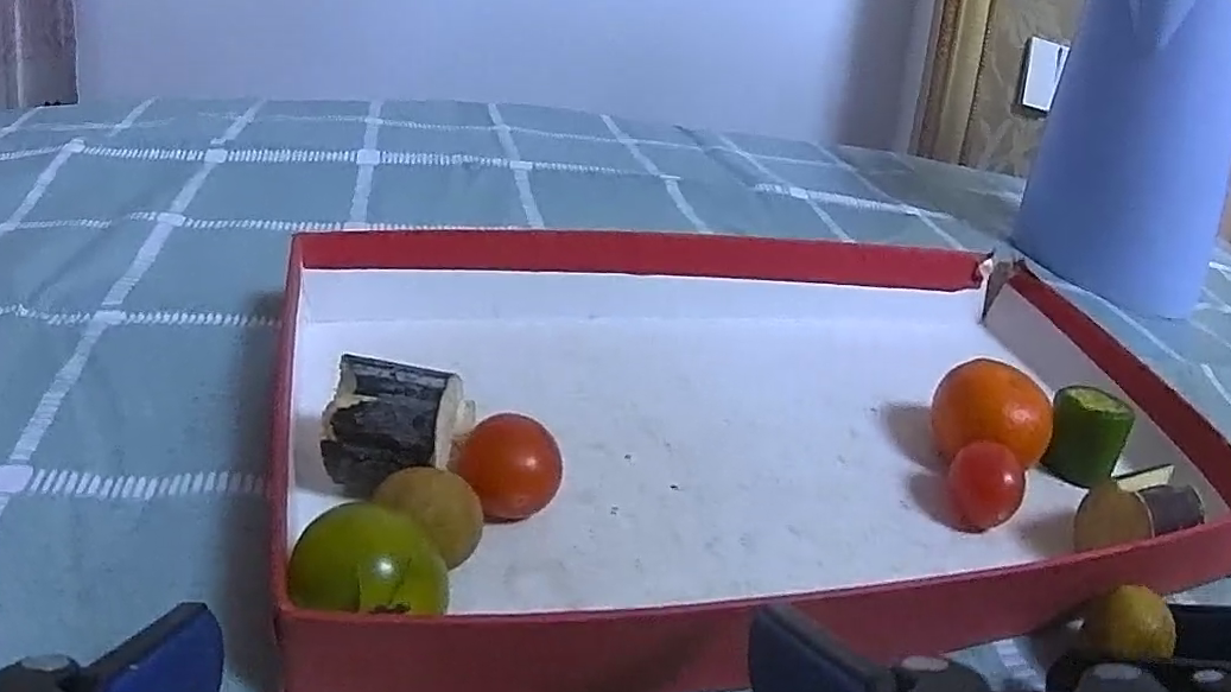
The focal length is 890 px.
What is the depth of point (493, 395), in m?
0.282
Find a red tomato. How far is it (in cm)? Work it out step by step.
Position in the image: (508, 459)
Endpoints: (480, 422), (541, 507)
Size in pixels = √((541 - 480)² + (507 - 422)²) = 105 px
Real size ≈ 2.6 cm
Distance from the camera = focal length × real size / size in pixels = 890 × 2.6 / 105 = 22.0 cm
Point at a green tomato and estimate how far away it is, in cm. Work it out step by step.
Position in the image: (363, 557)
Endpoints: (291, 555), (442, 559)
Size in pixels = √((442 - 291)² + (559 - 555)²) = 151 px
Real size ≈ 3.0 cm
Distance from the camera = focal length × real size / size in pixels = 890 × 3.0 / 151 = 17.7 cm
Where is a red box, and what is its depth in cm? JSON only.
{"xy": [733, 395], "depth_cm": 29.7}
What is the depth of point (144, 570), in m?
0.200
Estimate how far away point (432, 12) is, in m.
1.095
